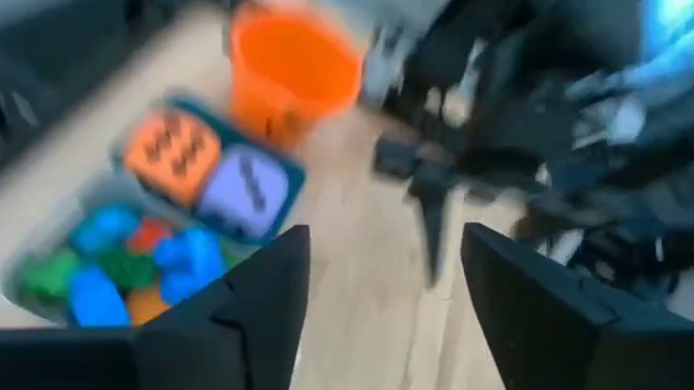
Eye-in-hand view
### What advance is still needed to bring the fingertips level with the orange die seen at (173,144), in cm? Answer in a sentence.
The gripper's remaining advance to be level with the orange die seen at (173,144) is 31 centimeters.

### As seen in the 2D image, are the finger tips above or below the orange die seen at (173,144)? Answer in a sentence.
In the 2D image, the finger tips are below the orange die seen at (173,144).

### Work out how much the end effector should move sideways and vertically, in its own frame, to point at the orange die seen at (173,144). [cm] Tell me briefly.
Shift 19 centimeters left and 7 centimeters down.

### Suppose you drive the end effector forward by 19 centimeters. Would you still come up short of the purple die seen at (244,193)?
Yep.

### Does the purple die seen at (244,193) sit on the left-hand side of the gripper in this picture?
Yep.

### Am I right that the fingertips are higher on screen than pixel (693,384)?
Yep.

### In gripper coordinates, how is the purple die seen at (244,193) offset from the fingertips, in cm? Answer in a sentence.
Move the gripper 12 centimeters left, 12 centimeters down and 30 centimeters forward.

